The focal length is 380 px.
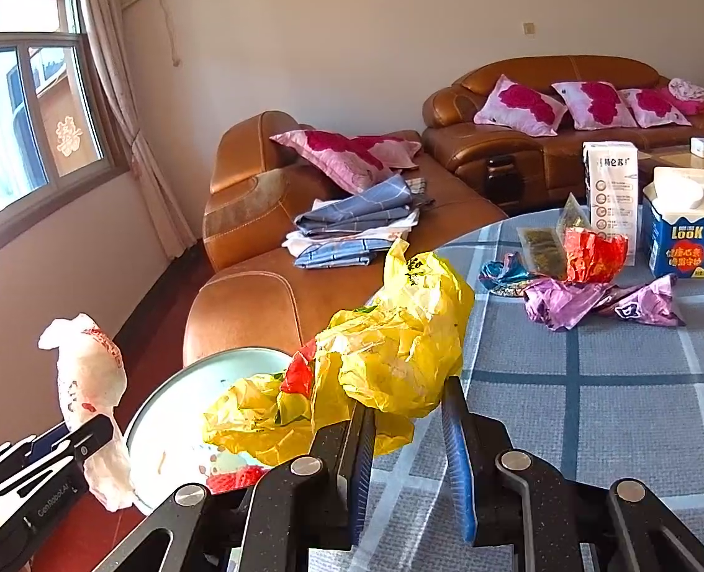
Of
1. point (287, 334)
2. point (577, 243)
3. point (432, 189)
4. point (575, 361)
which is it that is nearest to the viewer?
point (575, 361)

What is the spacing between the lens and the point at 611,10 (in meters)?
1.912

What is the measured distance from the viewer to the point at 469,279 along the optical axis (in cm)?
38.4

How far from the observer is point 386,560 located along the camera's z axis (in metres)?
0.166

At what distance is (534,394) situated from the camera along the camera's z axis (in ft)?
0.800

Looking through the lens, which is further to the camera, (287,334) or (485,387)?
(287,334)

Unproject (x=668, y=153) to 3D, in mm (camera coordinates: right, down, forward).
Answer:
(1238, -556, 1073)

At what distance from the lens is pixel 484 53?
2.240 meters

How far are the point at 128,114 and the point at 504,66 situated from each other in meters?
2.504

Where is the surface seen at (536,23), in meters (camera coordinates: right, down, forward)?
(1.265, -1.962, 2.088)

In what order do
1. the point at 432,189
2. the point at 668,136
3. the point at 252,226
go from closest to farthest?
the point at 252,226 < the point at 432,189 < the point at 668,136

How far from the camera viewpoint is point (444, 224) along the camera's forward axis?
3.403 ft

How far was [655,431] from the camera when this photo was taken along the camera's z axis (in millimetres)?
176

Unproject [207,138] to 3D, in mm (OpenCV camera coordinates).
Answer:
(-1057, -1042, 2471)

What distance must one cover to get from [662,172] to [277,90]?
8.419ft

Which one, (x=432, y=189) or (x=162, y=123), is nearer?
(x=432, y=189)

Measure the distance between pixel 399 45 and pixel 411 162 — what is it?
3.660 feet

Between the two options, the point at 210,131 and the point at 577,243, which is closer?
the point at 577,243

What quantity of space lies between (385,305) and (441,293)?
2.1 centimetres

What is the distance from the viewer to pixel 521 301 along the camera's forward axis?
13.33 inches

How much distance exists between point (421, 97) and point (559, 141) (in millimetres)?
1092

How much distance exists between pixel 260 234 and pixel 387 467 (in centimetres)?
112.4

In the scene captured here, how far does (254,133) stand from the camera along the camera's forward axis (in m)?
1.521
